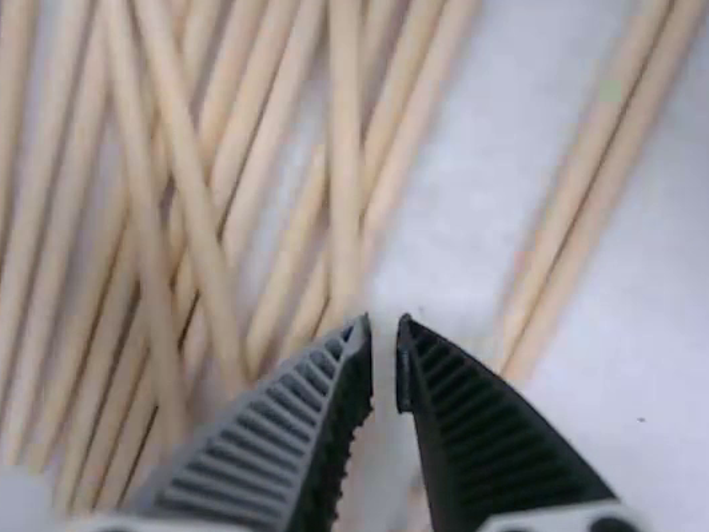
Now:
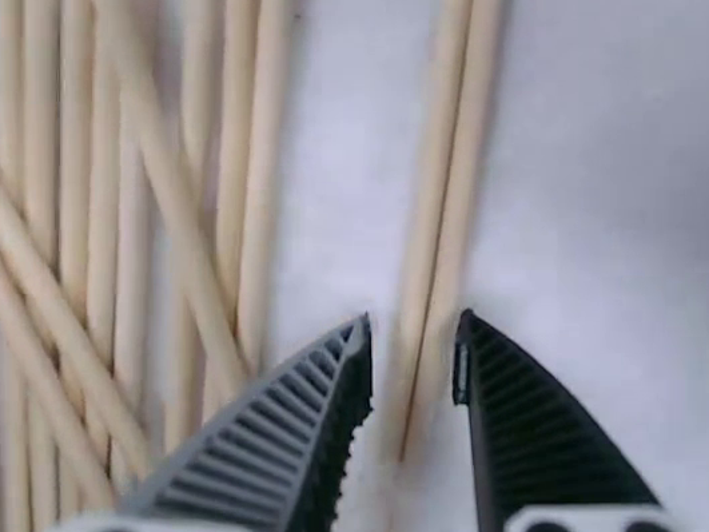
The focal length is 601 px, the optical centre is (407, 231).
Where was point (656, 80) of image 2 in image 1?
out of view
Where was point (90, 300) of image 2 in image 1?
[219, 159]
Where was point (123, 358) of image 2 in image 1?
[232, 229]
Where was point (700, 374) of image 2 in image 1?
out of view
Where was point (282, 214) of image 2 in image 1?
[441, 115]
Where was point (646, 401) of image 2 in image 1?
out of view
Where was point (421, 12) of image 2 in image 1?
out of view
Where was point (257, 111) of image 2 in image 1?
[452, 1]
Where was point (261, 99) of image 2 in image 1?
out of view
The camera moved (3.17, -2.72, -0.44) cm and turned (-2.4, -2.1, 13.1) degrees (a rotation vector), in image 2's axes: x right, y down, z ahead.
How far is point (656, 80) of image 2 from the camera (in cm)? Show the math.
In image 1: out of view, so can't triangulate
Depth ≈ 11.4 cm
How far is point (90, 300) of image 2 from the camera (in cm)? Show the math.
In image 1: (219, 159)
Lens distortion: small
Corrected for the turn = (219, 159) rotated by (2.4, 2.1, -13.1) degrees = (228, 176)
Shift in x = 228 - 90 = 138 px
Pixels from centre = 228 - 407 = -179 px
Depth = (focal length × move right - pixels from centre × move ahead) / shift = (601 × 3.17 - (-179) × (-0.44)) / 138 = (1905.17 - 78.76) / 138 = 1826.41 / 138 = 13.2 cm
